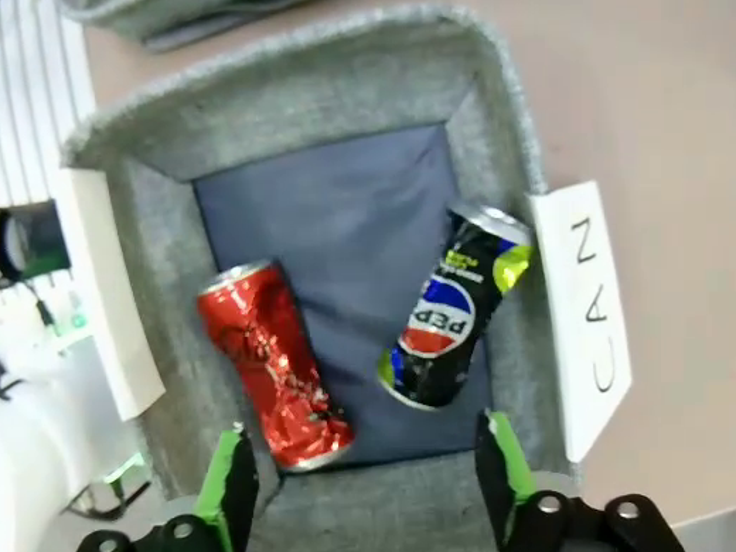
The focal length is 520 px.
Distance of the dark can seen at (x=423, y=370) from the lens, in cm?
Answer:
29.3 centimetres
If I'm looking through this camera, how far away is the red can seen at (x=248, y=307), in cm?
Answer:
28.3 centimetres
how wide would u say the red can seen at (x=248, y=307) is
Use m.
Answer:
0.045 metres
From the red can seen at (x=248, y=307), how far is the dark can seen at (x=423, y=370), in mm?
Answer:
105 millimetres
